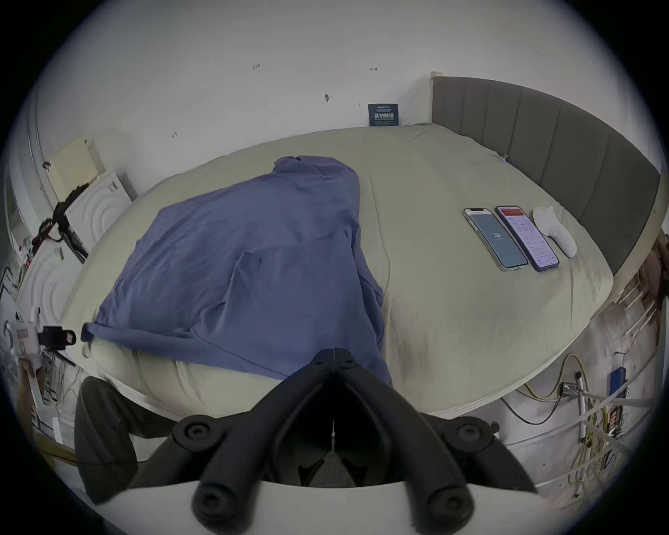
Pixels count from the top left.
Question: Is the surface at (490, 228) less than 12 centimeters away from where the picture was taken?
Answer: Nope.

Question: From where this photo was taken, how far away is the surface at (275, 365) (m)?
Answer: About 0.188 meters.

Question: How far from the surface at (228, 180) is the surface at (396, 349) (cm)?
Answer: About 65.6 centimeters.

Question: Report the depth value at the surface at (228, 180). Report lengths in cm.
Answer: About 54.4 centimeters.

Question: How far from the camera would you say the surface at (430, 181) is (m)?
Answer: About 0.388 meters.

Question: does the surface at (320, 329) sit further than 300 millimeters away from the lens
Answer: Nope.

